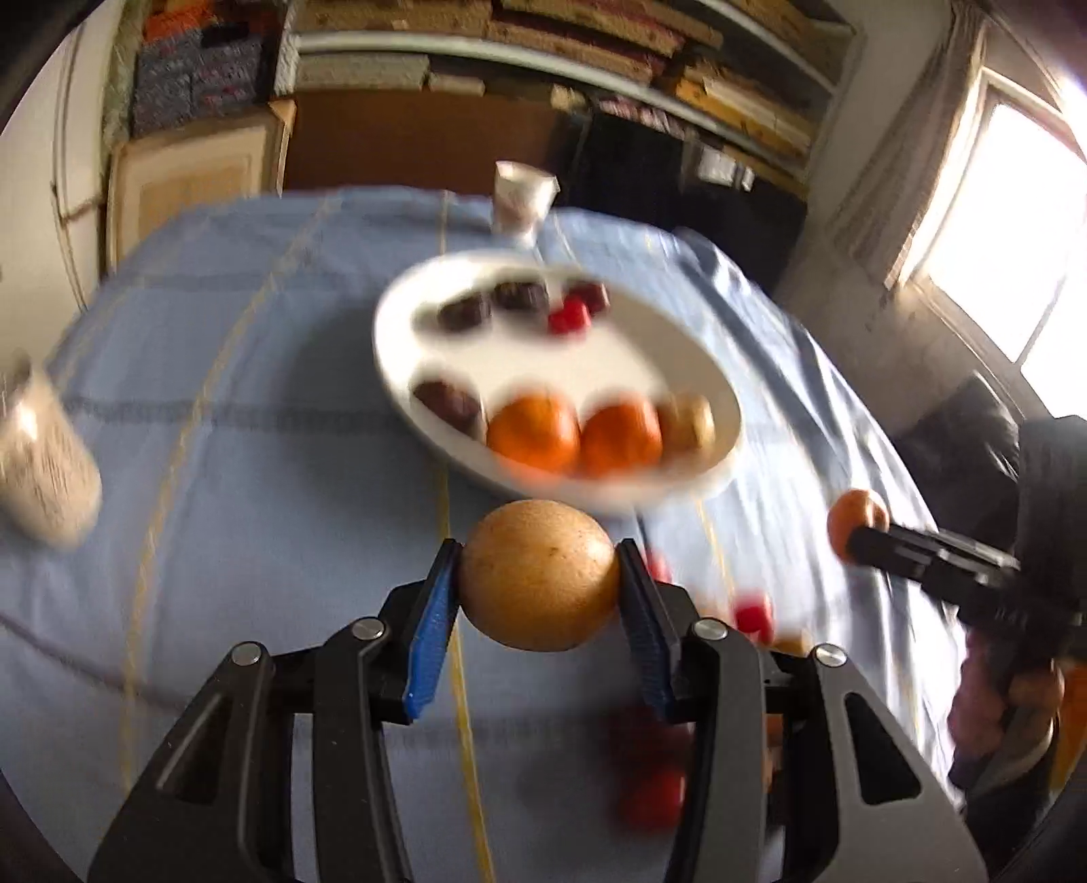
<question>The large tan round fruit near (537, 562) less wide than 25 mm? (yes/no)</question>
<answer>No</answer>
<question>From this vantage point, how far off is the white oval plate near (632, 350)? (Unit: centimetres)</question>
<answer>Roughly 34.3 cm.</answer>
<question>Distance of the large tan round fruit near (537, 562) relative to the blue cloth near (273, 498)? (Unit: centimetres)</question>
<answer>~15.3 cm</answer>
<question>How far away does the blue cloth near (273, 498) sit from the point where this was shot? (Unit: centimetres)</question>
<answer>Approximately 17.9 cm.</answer>
